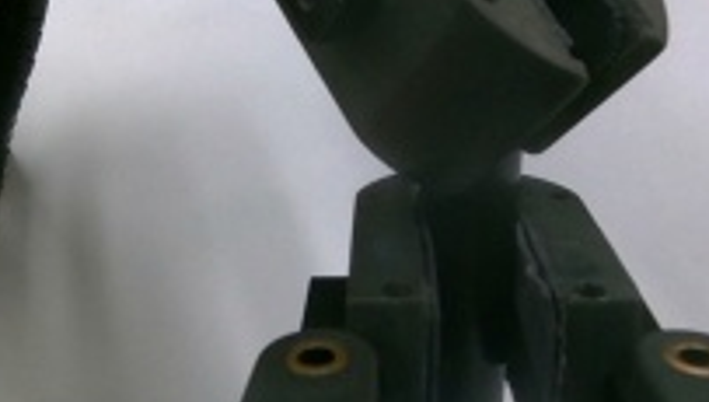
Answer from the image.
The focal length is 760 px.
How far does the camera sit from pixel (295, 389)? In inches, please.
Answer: 2.6 in
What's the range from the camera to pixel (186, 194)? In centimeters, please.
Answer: 27.9 cm
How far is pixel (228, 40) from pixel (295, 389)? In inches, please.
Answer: 12.4 in
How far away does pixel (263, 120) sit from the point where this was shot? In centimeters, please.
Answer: 30.7 cm
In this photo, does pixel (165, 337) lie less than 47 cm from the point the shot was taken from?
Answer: yes
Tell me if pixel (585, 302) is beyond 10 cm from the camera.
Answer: no
